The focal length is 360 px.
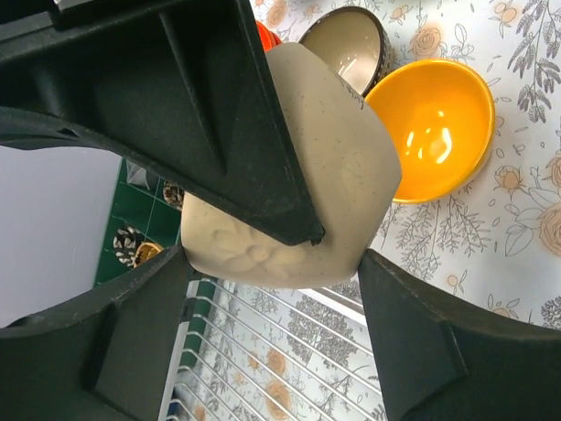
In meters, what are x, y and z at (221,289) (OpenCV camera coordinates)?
(-0.080, 0.109, 0.492)

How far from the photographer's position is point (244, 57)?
0.105 meters

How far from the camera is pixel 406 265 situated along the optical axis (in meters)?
0.321

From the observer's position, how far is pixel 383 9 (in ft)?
1.229

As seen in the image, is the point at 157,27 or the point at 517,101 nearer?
the point at 157,27

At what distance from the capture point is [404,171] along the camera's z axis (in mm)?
316

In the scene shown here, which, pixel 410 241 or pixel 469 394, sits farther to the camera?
pixel 410 241

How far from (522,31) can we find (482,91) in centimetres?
9.0

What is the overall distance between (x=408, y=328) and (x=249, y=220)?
0.185 ft

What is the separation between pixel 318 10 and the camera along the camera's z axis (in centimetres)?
44.0

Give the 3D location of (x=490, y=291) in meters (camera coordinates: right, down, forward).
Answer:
(0.161, 0.062, 0.273)

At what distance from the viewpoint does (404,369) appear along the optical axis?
0.312ft

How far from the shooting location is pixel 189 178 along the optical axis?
11.2 centimetres

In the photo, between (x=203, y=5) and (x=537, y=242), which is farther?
(x=537, y=242)

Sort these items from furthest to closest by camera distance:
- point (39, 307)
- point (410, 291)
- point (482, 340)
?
point (39, 307) → point (410, 291) → point (482, 340)

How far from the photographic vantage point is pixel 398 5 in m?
0.363

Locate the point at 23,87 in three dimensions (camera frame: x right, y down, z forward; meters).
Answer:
(-0.073, -0.035, 0.100)

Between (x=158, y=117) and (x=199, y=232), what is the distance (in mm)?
46

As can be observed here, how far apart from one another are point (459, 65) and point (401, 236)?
148 mm

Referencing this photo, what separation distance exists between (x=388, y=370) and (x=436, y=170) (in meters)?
0.230

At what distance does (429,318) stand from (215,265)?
8.3 centimetres

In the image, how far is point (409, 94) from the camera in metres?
0.297

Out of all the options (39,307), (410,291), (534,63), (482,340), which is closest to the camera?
(482,340)
